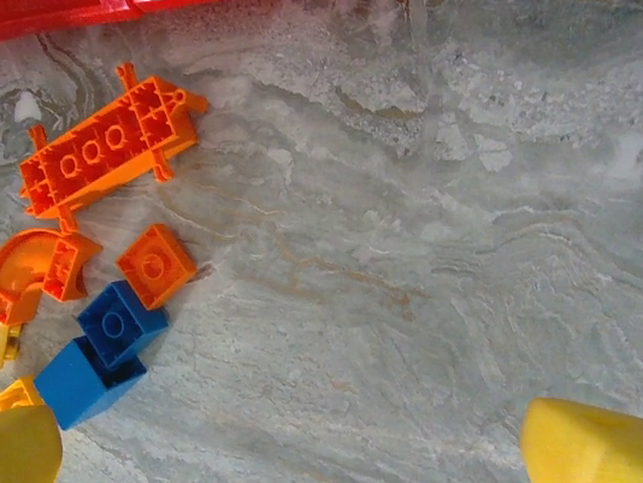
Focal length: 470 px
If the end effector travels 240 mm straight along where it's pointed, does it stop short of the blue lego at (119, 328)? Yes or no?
no
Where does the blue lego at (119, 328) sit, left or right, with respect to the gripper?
left
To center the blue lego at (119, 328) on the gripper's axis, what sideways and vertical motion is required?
84 mm to the left, then 66 mm down
